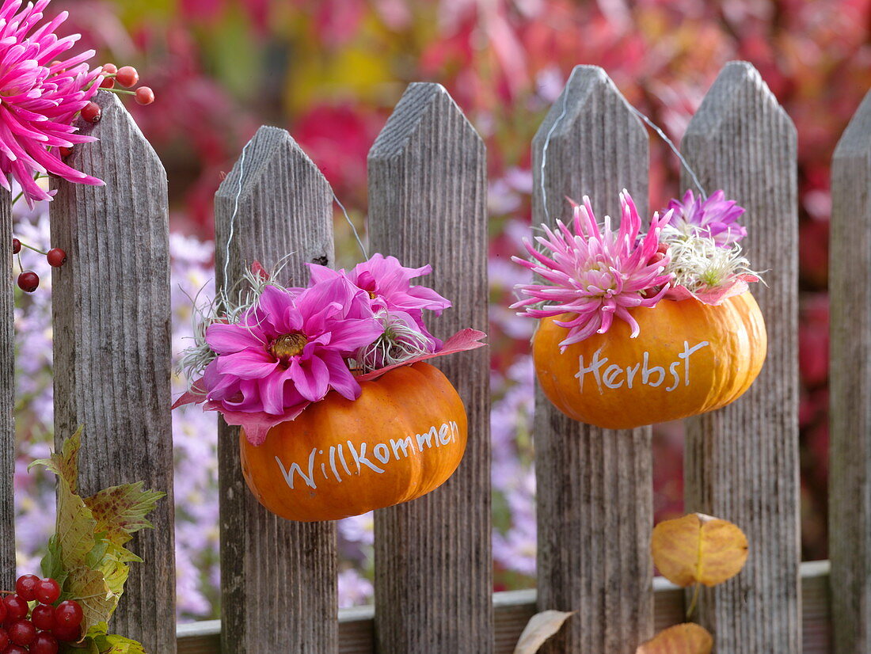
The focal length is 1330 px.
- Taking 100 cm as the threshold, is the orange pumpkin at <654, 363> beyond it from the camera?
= nope
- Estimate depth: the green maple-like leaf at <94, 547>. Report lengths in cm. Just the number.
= 72.3
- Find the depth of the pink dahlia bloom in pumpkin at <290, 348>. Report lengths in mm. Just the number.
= 718
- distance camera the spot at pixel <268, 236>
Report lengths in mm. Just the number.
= 801
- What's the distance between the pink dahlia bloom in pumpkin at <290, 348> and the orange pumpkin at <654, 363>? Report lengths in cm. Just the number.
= 20.3
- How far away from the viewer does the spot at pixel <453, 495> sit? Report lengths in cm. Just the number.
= 84.9
